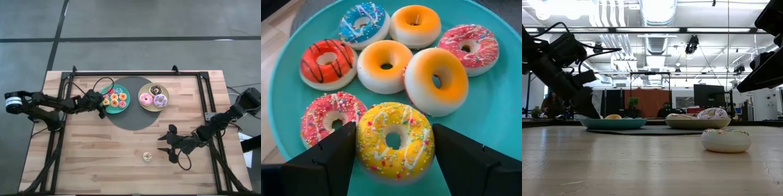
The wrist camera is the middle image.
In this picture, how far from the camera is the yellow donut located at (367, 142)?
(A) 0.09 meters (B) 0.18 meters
(A)
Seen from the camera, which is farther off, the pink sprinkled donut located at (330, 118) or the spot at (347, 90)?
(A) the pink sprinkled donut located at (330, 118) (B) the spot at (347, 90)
(B)
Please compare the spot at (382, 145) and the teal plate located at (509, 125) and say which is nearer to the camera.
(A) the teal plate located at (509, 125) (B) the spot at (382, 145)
(B)
